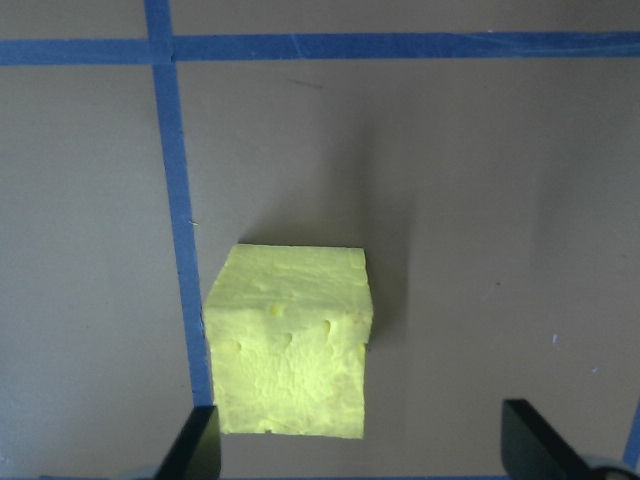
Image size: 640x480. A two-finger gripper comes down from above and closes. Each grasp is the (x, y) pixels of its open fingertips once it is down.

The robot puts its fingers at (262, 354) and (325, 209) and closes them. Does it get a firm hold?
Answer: No

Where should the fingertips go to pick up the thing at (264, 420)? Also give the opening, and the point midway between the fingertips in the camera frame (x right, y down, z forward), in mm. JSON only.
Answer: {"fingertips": [[202, 329], [386, 335]], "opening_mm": 81, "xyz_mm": [-13, 41, 202]}

